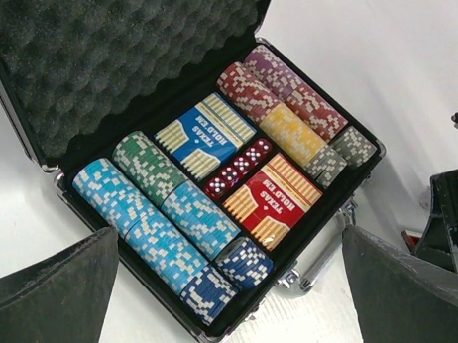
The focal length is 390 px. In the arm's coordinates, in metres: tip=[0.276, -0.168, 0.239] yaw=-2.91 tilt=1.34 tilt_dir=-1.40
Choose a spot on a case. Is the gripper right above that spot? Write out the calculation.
Case: pixel (97, 44)
Where the gripper would land: (177, 313)
Gap right in the image ≈ -0.079 m
Gap up in the image ≈ 0.171 m
Image right, in the arm's axes = (cos(yaw), sin(yaw)) = (cos(-2.91), sin(-2.91)) = (-0.973, -0.230)
Image up, in the arm's axes = (-sin(yaw), cos(yaw)) = (0.230, -0.973)
Move = gap right × image right + gap up × image up = -0.079 × (-0.973, -0.230) + 0.171 × (0.230, -0.973) = (0.116, -0.148) m
Target = tip + move = (0.276, -0.168) + (0.116, -0.148) = (0.392, -0.316) m
Length of the move = √(0.116² + (-0.148)²) = 0.188 m
Lined up (within 0.02 m)? 0.188 ≥ 0.02, so no
